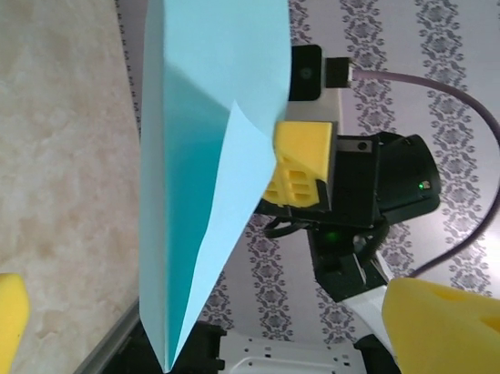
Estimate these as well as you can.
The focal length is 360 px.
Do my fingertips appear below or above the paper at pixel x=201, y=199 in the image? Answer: Below.
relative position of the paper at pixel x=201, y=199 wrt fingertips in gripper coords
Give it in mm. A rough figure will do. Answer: 1 mm left, then 19 mm up, then 16 mm forward.
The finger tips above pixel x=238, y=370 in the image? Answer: Yes.
